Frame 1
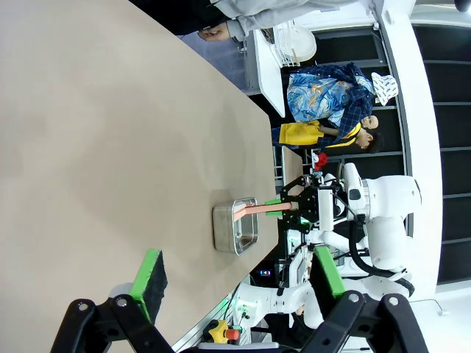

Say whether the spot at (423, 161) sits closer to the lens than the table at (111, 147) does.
nope

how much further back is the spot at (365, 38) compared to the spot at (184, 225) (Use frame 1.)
roughly 380.6 centimetres

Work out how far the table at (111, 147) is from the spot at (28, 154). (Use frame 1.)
roughly 12.5 centimetres

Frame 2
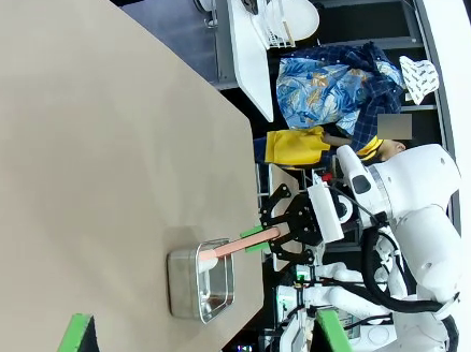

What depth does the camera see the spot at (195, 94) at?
roughly 78.1 centimetres

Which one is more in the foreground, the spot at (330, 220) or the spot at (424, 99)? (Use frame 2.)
the spot at (330, 220)

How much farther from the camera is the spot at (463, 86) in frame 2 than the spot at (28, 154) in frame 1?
384.2 centimetres

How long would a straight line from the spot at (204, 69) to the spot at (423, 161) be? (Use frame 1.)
roughly 438.8 centimetres

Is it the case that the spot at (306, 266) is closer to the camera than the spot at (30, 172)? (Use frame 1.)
nope

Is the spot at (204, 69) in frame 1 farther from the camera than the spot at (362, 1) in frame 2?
nope

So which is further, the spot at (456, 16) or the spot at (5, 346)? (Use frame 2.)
the spot at (456, 16)

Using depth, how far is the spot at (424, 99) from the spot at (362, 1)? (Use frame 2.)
roughly 160.9 centimetres

